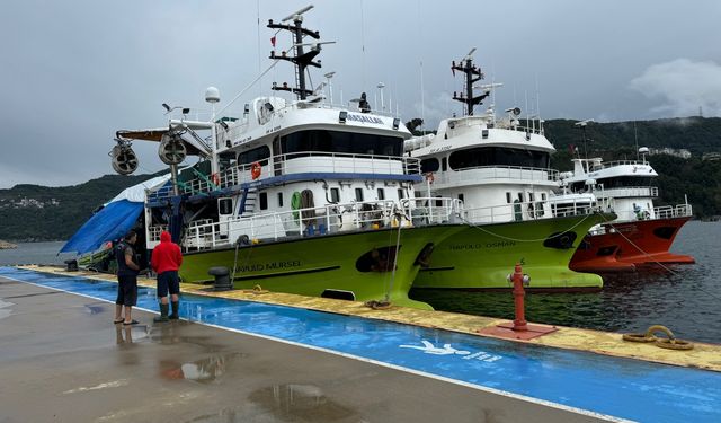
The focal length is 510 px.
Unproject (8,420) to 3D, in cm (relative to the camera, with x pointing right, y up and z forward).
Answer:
(-305, -181, 446)

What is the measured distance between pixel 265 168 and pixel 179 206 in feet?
13.3

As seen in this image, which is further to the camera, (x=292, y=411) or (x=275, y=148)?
(x=275, y=148)

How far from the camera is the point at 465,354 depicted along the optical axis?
5.98 metres

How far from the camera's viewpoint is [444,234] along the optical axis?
13625 mm

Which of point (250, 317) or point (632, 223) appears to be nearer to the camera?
point (250, 317)

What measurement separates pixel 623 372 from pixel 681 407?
3.01ft

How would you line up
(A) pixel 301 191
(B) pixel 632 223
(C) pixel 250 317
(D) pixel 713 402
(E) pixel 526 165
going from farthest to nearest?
1. (B) pixel 632 223
2. (E) pixel 526 165
3. (A) pixel 301 191
4. (C) pixel 250 317
5. (D) pixel 713 402

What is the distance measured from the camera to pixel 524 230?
61.7 feet

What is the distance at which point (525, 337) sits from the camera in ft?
21.5

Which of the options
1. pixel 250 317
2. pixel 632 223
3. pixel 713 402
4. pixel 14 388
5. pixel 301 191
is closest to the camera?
pixel 713 402

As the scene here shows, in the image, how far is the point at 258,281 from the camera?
13.9 meters

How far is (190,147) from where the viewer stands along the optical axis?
20984mm

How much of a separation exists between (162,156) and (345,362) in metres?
14.9

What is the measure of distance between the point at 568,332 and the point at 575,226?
13095 millimetres

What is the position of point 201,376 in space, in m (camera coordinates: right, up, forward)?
(-1.72, -1.78, 5.56)

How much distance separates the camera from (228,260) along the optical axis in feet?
47.4

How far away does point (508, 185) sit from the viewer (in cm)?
2203

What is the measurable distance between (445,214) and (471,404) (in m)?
10.1

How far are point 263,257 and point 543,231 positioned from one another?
10.7m

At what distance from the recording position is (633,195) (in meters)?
31.0

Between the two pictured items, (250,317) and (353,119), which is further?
(353,119)

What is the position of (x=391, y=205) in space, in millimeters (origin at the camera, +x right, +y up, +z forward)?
(798, 145, 13258)
